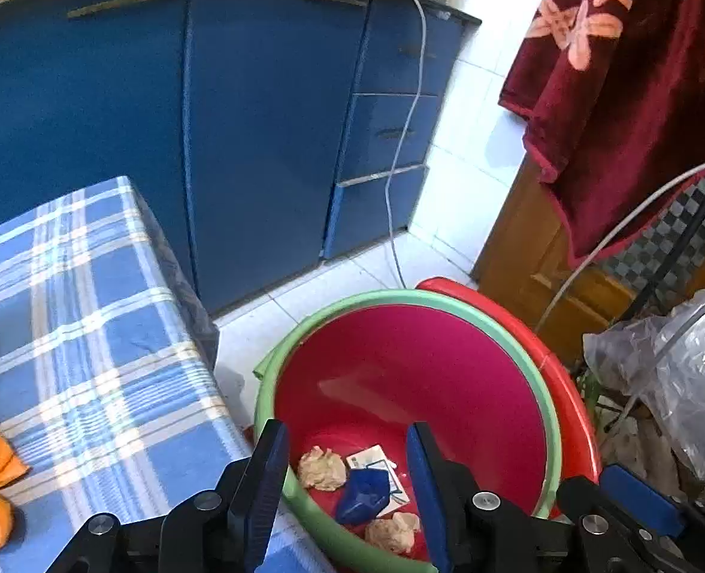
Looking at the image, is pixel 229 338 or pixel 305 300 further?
pixel 305 300

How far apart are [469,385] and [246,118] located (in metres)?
0.557

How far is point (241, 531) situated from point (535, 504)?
0.809 feet

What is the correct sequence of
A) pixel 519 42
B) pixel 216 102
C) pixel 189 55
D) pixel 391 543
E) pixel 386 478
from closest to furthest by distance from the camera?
pixel 391 543 → pixel 386 478 → pixel 189 55 → pixel 216 102 → pixel 519 42

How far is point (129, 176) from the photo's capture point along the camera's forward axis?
1.611 ft

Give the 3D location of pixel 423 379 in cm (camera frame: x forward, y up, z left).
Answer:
(37.8, -9.7, -7.6)

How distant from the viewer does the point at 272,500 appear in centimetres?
8.4

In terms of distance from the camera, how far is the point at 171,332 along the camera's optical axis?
18.4cm

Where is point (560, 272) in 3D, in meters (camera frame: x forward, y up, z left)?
(0.849, 0.051, -0.536)

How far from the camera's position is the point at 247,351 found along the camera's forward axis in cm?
83.2

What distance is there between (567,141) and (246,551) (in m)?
0.700

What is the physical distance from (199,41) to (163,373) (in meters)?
0.512

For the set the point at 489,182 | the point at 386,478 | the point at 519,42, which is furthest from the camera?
the point at 489,182

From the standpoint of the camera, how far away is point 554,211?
30.67 inches

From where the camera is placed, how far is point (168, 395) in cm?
15.7

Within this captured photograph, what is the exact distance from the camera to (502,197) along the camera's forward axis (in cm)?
101.2

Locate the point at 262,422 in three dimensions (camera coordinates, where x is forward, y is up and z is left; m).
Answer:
(0.211, -0.082, 0.055)

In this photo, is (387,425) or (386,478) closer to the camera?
(386,478)

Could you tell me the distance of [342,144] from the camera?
32.25 inches

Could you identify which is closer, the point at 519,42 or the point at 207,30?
the point at 207,30

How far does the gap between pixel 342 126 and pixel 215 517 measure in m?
0.825

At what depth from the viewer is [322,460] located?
0.406m

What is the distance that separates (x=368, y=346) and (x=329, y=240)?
2.260ft
